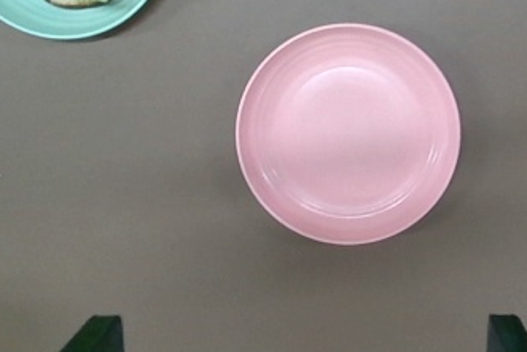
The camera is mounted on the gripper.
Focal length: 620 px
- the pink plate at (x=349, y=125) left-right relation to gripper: right
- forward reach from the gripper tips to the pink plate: 403 mm
